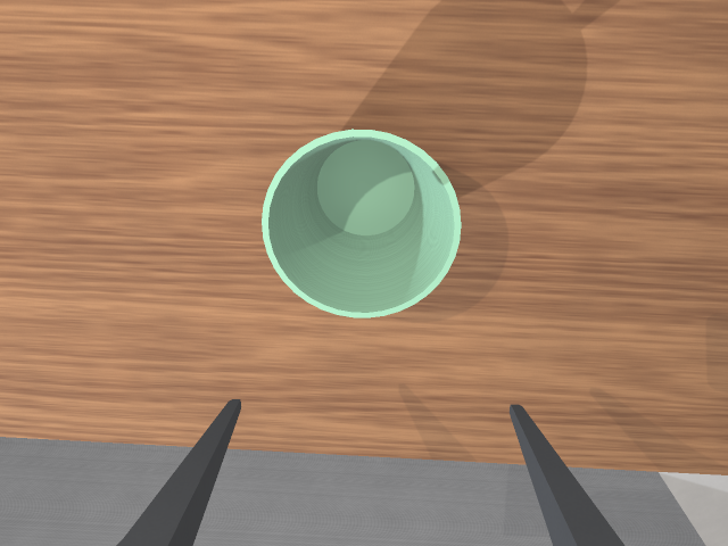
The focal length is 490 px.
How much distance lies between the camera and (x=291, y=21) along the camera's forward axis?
25.3cm

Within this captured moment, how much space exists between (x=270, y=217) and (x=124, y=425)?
0.828 ft

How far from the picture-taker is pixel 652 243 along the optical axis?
0.30 m

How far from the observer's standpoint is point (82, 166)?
0.29m

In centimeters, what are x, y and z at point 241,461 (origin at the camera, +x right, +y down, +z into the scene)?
(-18.8, 29.0, 75.0)

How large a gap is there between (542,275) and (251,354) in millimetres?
202

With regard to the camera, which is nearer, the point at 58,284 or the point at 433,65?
the point at 433,65

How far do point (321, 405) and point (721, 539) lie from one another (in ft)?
5.79

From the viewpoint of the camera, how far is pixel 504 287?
313 mm

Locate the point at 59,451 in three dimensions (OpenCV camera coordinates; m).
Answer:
(-0.472, 0.276, 0.755)

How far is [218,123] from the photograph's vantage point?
276 millimetres

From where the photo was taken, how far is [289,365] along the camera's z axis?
345 millimetres

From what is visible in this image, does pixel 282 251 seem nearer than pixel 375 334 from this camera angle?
Yes

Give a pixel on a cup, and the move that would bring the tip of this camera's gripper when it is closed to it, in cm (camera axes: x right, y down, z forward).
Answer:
(361, 223), offset (-0.5, -7.7, 12.2)

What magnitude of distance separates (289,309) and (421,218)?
0.11 m

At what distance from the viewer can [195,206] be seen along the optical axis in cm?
29.7

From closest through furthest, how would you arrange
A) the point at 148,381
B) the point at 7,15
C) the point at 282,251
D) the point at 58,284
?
the point at 282,251 < the point at 7,15 < the point at 58,284 < the point at 148,381

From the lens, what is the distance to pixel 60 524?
0.64 metres
